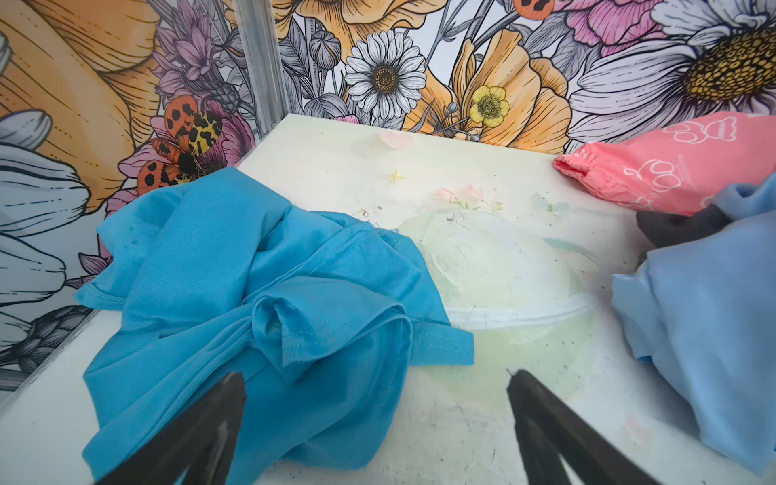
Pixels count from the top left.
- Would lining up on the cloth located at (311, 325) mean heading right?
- No.
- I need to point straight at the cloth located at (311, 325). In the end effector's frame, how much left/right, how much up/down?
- Left by 0.036 metres; down by 0.023 metres.
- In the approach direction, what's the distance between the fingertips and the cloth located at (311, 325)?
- 0.053 metres.
